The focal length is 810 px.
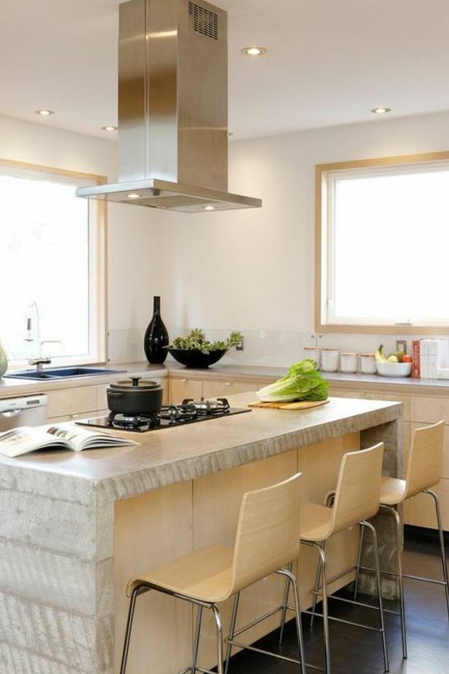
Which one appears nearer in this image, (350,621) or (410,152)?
(350,621)

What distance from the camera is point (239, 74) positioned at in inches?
173

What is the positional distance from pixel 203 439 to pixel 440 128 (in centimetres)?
343

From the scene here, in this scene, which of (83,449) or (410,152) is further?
(410,152)

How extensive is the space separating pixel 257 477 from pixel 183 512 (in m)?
0.48

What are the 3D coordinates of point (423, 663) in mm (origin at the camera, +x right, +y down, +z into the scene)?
(774, 1270, 3230)

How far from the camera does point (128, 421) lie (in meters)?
3.00

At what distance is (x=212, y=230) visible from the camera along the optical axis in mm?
6380

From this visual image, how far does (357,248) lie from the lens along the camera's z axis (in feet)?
19.0

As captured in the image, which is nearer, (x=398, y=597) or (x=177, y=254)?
(x=398, y=597)

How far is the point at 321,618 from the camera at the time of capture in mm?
3681

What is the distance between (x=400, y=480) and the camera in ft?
12.4

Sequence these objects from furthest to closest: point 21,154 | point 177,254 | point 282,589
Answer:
point 177,254, point 21,154, point 282,589

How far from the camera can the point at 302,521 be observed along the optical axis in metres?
3.10

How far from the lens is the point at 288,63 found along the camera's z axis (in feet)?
13.8

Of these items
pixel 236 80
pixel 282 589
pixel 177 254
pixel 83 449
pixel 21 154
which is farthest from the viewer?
pixel 177 254

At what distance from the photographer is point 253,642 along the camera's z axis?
328 centimetres

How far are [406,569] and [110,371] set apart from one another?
7.73 feet

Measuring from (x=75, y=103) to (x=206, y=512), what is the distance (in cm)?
302

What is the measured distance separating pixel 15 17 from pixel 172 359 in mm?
3429

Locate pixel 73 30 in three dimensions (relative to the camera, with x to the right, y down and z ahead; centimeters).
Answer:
(-70, -142, 366)

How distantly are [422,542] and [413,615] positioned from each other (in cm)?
125

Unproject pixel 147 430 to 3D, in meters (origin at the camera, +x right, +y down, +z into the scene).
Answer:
(-0.28, 0.34, 2.96)
